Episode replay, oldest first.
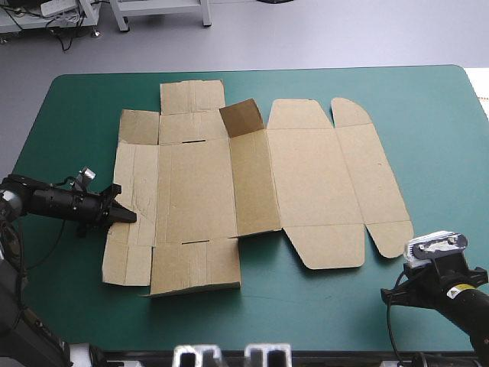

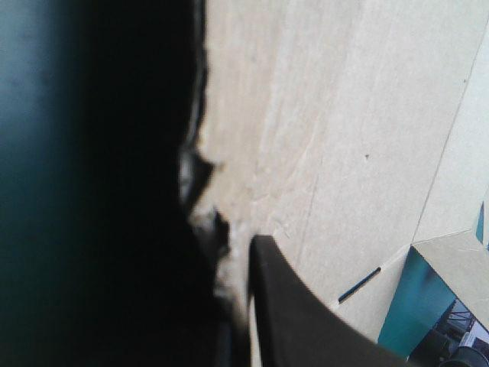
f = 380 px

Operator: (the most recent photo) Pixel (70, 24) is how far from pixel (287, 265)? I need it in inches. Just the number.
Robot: 2.8
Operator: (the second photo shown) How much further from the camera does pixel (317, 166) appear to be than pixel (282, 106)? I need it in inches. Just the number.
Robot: 1.1
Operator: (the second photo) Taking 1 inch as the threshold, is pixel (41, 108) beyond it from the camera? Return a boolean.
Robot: true
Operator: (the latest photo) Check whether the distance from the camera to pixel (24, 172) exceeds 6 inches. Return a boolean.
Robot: false
